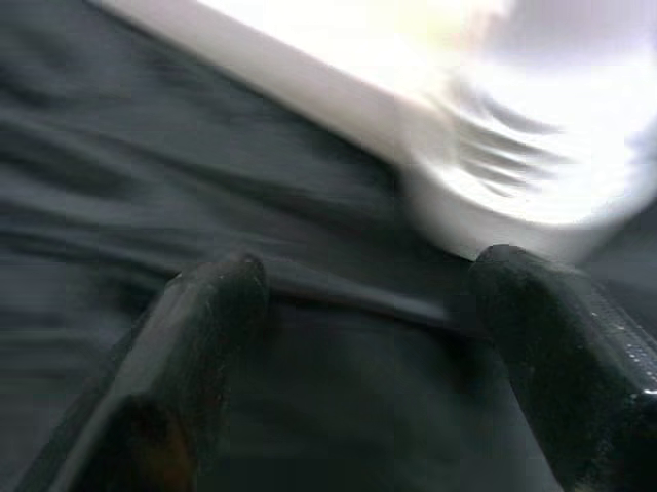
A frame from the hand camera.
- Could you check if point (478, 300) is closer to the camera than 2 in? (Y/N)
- N.
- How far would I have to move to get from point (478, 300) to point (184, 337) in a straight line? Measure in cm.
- Around 6.3 cm.
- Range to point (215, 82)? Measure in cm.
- Around 16.8 cm.
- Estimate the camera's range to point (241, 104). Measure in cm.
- Around 16.2 cm.
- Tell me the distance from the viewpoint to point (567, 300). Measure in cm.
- Around 6.9 cm.
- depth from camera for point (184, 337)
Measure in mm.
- Around 65 mm.
